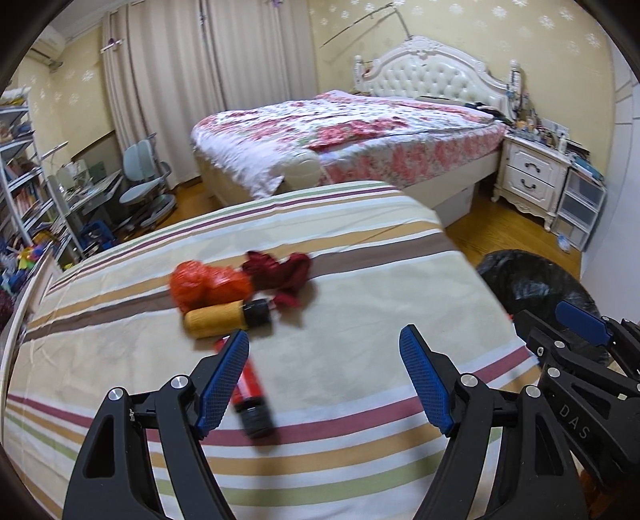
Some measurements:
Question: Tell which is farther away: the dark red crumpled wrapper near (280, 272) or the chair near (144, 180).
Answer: The chair is further.

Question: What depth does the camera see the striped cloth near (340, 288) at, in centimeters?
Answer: It's 20.7 centimeters away.

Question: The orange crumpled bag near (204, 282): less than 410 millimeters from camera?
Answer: Yep.

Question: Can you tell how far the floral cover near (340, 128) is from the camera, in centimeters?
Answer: Somewhere near 67.3 centimeters.

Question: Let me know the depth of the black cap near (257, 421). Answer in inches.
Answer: Estimated at 4.5 inches.

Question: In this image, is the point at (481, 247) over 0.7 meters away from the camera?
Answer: Yep.

